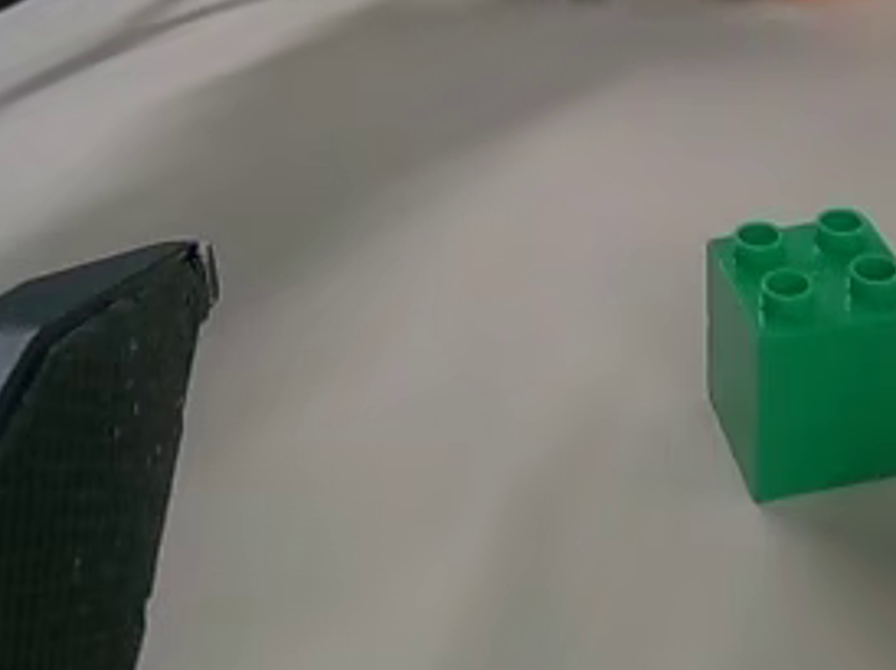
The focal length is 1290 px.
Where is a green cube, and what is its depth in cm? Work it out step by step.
Location: (819, 325)
Edges: (801, 228), (840, 483)
Span in the image = sqrt((840 - 801)^2 + (483 - 228)^2) = 258 px
Physical span: about 4.7 cm
Distance from the camera = focal length * physical span / span in the image = 1290 * 4.7 / 258 = 23.5 cm
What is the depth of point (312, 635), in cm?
21.1
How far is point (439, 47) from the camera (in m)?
0.413
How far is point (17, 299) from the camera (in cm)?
8.1
